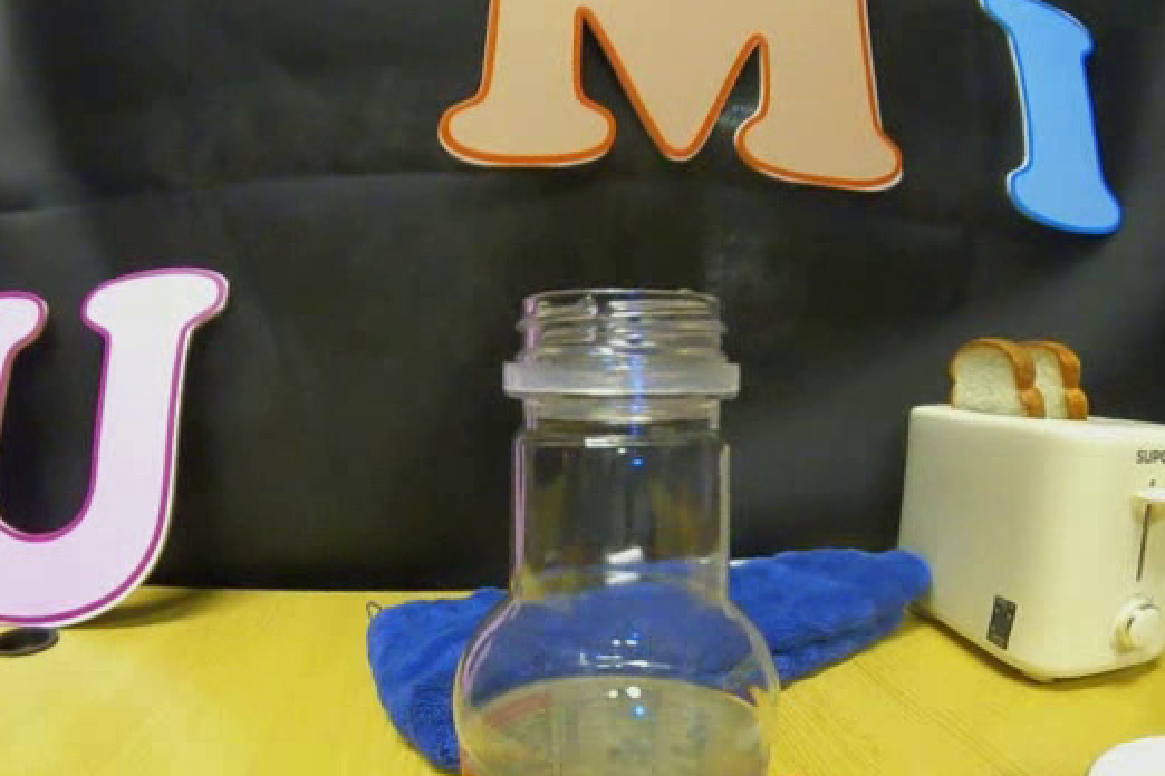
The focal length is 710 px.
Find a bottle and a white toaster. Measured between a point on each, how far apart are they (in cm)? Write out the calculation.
Bottle: at (614, 683), depth: about 10.6 cm
White toaster: at (1052, 500), depth: about 30.7 cm
Difference in the image plane: about 23.9 cm
Depth difference = 30.7 - 10.6 = 20.1 cm
Distance = sqrt(difference in the image plane^2 + depth difference^2) = sqrt(23.9^2 + 20.1^2) = 31.2 cm
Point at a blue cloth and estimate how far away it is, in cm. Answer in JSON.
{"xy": [822, 600], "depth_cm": 37.5}
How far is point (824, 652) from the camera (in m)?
0.361
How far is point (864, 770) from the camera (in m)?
0.255
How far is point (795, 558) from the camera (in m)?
0.462
